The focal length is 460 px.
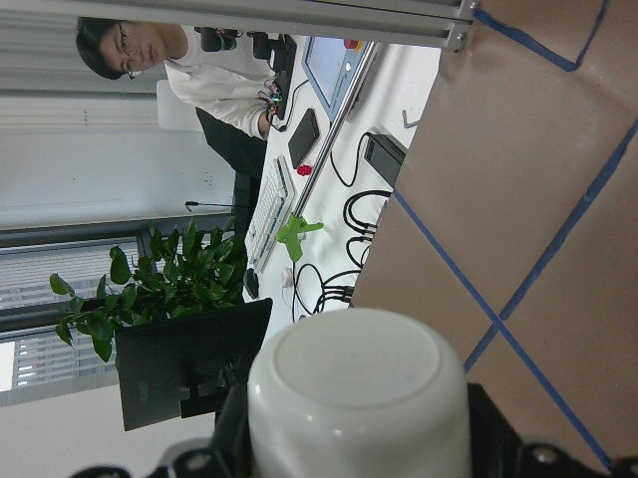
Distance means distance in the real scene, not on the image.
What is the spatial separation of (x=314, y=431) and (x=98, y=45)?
140.8cm

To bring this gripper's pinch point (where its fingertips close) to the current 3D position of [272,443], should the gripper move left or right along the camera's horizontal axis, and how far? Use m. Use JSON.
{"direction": "left", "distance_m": 0.023}

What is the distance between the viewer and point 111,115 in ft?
10.37

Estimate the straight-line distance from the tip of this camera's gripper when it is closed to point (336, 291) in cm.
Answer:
74.3

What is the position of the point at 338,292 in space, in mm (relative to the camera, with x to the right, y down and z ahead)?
(27, 109, 895)

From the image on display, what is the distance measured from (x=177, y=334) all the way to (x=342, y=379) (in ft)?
2.86

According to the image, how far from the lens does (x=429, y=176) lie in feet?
1.87

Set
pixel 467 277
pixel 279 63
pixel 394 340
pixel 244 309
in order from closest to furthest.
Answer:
pixel 394 340
pixel 467 277
pixel 244 309
pixel 279 63

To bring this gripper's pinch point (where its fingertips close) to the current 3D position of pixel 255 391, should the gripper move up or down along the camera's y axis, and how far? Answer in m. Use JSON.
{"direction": "up", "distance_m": 0.020}

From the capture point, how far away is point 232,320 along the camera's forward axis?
0.96 metres

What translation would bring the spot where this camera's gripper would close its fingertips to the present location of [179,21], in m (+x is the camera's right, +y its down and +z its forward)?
(-0.127, -0.233, 0.211)

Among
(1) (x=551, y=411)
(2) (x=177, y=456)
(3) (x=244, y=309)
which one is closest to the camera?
(2) (x=177, y=456)

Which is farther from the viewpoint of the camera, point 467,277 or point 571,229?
point 467,277

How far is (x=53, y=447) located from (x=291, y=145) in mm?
1969

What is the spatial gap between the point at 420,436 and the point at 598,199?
35.2cm

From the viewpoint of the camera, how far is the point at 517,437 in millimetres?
117

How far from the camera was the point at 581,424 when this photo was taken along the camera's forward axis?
41.4 cm

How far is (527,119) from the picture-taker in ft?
1.42

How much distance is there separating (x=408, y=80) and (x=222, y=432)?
0.67 metres

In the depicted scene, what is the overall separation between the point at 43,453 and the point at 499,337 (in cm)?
236.8

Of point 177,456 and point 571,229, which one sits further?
point 571,229

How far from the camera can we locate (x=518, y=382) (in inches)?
18.77

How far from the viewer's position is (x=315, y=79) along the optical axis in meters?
0.93

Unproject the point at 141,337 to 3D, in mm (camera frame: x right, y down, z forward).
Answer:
(-349, 192, 876)

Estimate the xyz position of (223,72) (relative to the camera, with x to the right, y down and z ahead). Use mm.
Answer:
(-319, -518, 1455)

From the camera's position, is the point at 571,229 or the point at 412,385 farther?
the point at 571,229

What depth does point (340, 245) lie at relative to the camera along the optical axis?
96.0cm
